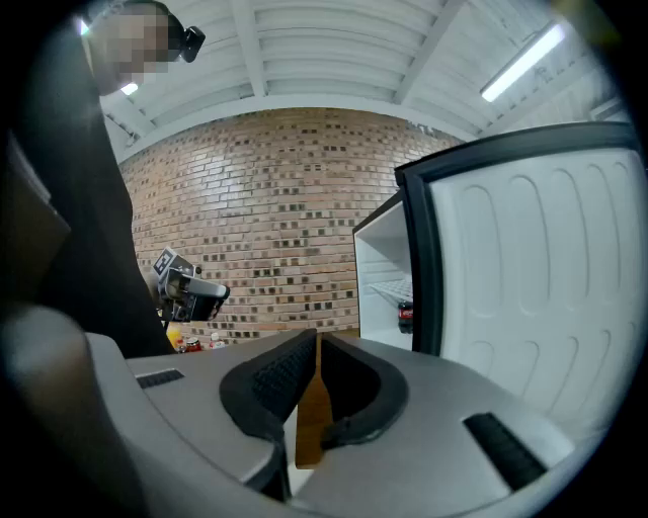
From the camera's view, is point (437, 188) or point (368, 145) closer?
point (437, 188)

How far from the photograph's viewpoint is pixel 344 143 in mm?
1075

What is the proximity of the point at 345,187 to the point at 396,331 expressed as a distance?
949 mm

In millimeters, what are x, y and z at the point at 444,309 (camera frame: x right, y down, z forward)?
(159, 73, 158)

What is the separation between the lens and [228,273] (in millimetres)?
947

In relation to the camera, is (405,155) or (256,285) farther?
(405,155)

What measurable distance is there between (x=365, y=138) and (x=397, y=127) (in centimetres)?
42.8

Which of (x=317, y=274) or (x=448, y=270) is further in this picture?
(x=317, y=274)

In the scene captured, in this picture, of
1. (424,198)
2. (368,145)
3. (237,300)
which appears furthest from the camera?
(368,145)

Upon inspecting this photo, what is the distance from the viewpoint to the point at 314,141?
3.455ft

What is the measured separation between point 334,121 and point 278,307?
154.8 cm

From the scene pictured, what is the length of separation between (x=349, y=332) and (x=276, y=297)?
51.2cm

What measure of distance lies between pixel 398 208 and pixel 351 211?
777mm

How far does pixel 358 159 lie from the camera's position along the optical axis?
107.6 cm

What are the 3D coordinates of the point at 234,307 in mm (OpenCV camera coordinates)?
(-598, 377, 936)

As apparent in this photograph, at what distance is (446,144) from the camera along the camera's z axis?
1.19m

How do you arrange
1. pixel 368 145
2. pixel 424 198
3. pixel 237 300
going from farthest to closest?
1. pixel 368 145
2. pixel 237 300
3. pixel 424 198

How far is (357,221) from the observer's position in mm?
1043

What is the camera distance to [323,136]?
1063 mm

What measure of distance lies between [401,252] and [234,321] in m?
1.10

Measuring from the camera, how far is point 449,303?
0.15m

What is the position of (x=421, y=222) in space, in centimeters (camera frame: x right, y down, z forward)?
(12.7, -3.8, 17.1)

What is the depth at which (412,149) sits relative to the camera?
44.68 inches
